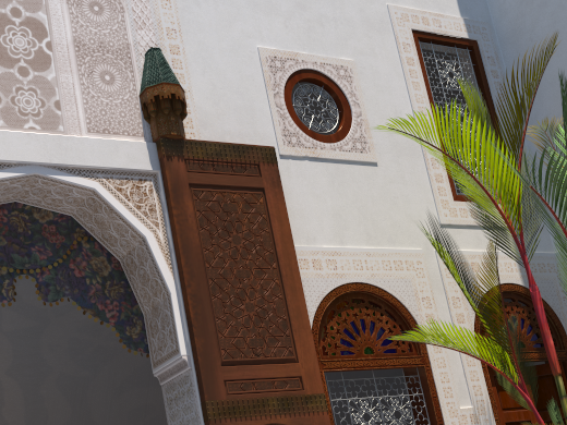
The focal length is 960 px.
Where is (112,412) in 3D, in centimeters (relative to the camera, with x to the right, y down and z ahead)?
(-109, 127, 596)

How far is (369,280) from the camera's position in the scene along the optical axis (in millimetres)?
4425

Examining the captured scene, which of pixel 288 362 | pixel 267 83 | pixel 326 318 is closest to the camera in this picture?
pixel 288 362

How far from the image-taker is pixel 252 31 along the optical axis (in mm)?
4665

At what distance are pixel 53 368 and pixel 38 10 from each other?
2606 millimetres

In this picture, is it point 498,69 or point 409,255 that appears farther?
point 498,69

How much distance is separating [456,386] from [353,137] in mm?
1275

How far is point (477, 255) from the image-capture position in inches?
192

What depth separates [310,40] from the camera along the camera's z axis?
4852 mm

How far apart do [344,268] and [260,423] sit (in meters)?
0.94

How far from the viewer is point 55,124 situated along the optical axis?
3844 millimetres

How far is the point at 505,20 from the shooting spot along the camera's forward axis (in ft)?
18.5

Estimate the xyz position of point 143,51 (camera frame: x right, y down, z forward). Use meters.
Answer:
(-0.61, -0.69, 4.25)

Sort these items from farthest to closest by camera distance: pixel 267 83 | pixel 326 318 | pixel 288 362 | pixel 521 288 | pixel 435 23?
pixel 435 23 > pixel 521 288 > pixel 267 83 > pixel 326 318 > pixel 288 362

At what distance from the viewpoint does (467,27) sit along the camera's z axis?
556cm

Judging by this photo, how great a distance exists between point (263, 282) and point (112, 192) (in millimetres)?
728

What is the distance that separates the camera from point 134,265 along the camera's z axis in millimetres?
3969

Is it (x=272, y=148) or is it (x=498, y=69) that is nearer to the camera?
(x=272, y=148)

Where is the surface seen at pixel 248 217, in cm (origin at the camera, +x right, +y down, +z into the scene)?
(-15, 2, 411)

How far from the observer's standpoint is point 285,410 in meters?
3.81

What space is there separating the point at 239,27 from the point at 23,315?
7.94 ft

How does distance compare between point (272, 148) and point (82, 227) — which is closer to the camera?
point (82, 227)

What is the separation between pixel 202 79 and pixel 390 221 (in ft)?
3.66
